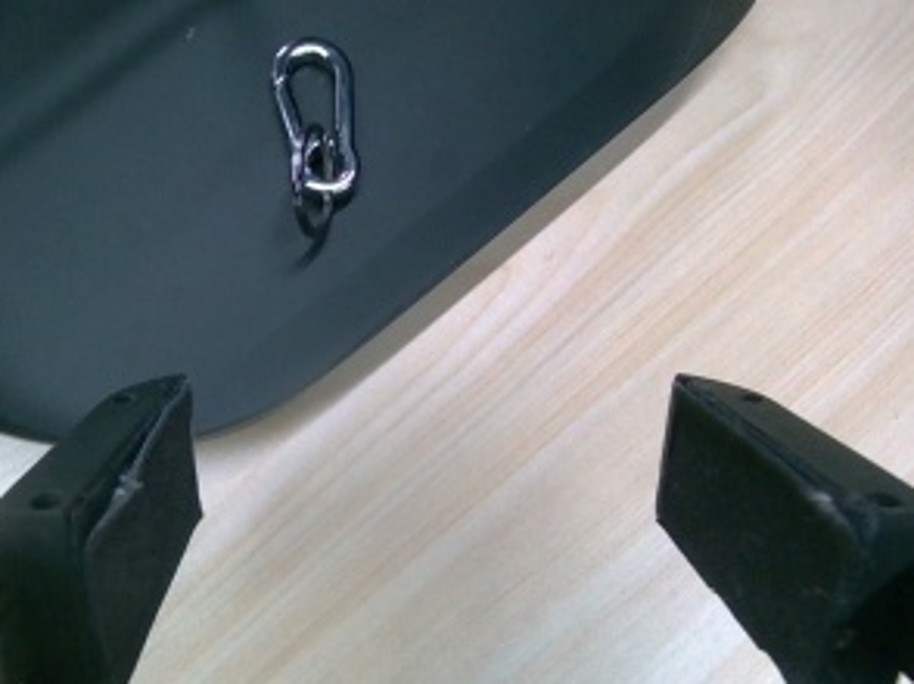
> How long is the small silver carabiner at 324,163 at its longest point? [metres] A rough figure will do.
0.05 metres
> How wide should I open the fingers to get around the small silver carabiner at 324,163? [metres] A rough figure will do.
0.02 metres
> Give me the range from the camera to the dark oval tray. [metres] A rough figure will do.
0.18 metres
